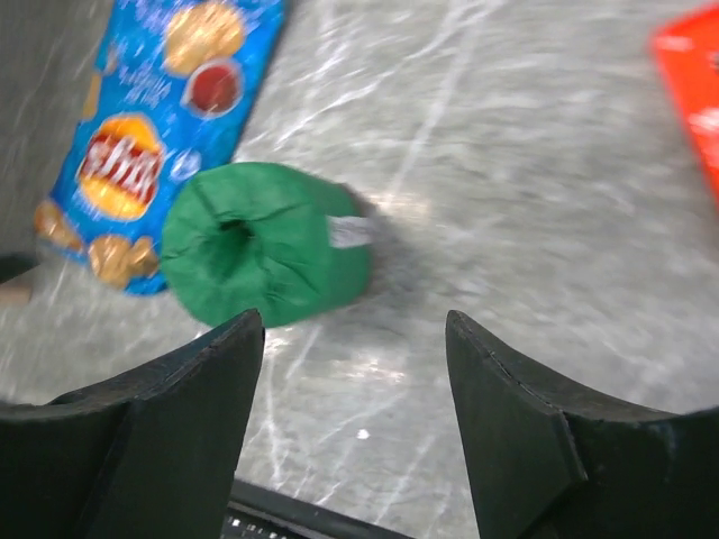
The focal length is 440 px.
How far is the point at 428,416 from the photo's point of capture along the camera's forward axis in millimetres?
348

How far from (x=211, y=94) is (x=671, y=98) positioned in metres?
0.357

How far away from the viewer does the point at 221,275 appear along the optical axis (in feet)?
0.888

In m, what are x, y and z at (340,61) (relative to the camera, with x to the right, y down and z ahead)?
(-0.023, -0.173, 0.370)

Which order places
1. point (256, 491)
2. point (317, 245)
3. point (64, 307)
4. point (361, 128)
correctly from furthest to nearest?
point (64, 307) → point (256, 491) → point (361, 128) → point (317, 245)

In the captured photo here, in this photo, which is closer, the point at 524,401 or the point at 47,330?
the point at 524,401

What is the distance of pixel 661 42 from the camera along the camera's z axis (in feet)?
0.932

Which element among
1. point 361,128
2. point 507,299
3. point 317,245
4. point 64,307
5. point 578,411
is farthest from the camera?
point 64,307

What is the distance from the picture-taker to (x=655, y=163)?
29.9cm

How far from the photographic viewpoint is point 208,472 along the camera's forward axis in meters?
0.100

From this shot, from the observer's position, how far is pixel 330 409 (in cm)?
37.4

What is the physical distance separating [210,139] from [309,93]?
0.313 feet

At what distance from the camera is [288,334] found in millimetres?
386

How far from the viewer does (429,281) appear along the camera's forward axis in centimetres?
34.7

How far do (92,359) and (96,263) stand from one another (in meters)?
0.114

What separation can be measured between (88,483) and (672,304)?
0.341 meters

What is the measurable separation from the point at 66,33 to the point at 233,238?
0.378m

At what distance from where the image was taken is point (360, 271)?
1.048 ft

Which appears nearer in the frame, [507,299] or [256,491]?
[507,299]

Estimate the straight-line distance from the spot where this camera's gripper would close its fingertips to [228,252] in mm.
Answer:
156

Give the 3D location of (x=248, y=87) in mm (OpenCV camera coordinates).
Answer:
(-104, -158, 384)

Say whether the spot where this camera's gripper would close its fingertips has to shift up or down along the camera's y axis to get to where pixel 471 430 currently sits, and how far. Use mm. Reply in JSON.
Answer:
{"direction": "down", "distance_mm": 23}

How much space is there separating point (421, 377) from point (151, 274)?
0.851ft

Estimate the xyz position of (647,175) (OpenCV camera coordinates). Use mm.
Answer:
(192, -63, 301)

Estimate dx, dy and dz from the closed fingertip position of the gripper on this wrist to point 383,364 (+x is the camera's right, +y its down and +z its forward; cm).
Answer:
(1.8, 6.1, 21.0)

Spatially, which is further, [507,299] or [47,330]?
[47,330]

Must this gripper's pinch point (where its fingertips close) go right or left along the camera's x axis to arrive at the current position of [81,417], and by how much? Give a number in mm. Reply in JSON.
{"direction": "left", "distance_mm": 33}
